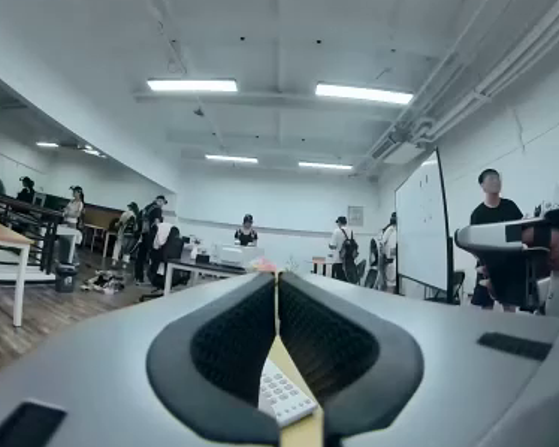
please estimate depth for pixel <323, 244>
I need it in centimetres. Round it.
Looks like 583 centimetres.
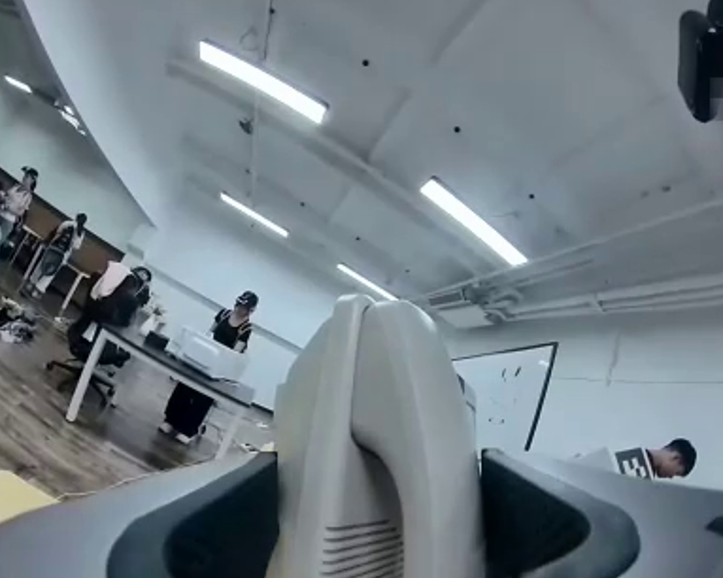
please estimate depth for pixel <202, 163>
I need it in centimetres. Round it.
Looks like 454 centimetres.
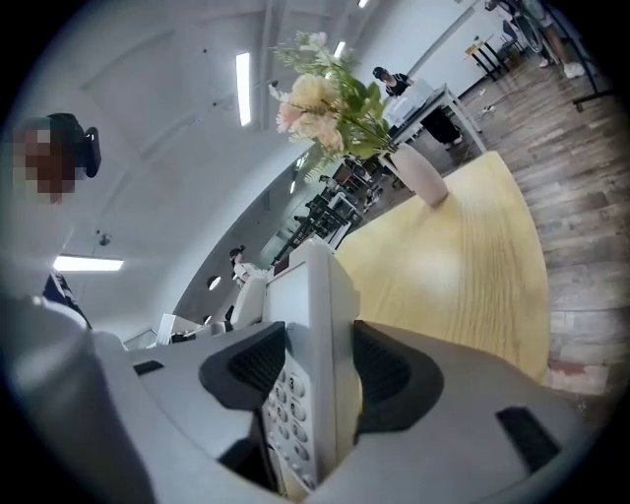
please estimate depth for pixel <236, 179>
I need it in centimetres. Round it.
Looks like 307 centimetres.
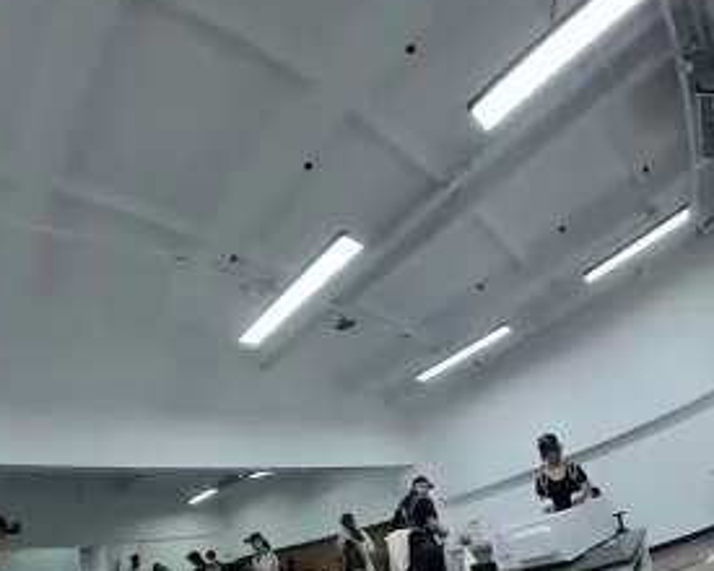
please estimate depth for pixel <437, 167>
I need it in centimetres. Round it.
Looks like 353 centimetres.
